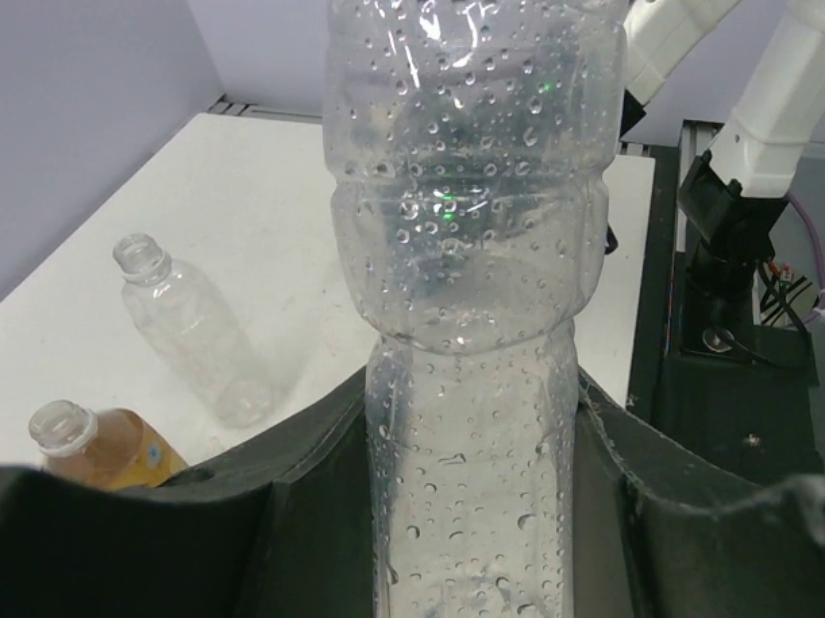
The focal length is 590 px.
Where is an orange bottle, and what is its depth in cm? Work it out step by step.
Position in the image: (107, 452)
Edge pixels: (32, 437), (182, 459)
Size in the image = √((182 − 32)² + (459 − 437)²) = 152 px
Actual size ≈ 9.2 cm
Distance from the camera = focal length × actual size ÷ size in the image = 590 × 9.2 ÷ 152 = 35.7 cm
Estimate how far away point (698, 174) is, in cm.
52.5
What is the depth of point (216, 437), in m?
0.528
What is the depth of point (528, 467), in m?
0.105
